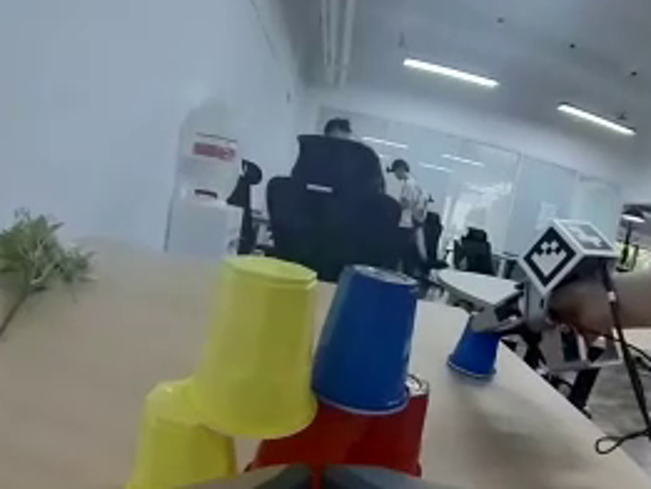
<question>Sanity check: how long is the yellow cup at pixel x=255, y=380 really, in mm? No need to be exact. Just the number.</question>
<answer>82</answer>
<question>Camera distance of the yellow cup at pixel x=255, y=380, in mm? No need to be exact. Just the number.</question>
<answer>165</answer>
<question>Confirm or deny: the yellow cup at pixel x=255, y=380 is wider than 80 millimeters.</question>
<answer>No</answer>
